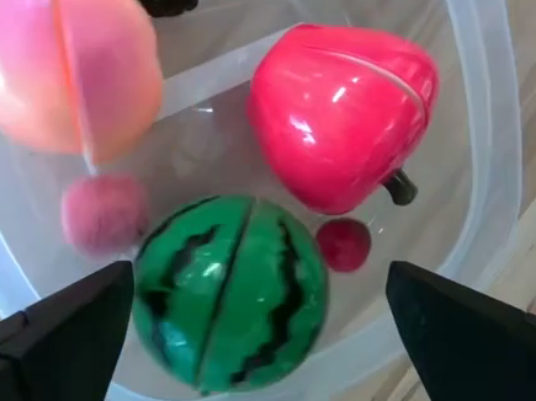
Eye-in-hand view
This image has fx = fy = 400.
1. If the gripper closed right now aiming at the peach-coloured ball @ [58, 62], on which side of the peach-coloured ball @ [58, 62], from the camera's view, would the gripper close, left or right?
Right.
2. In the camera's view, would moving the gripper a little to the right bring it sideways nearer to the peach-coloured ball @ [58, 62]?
No.
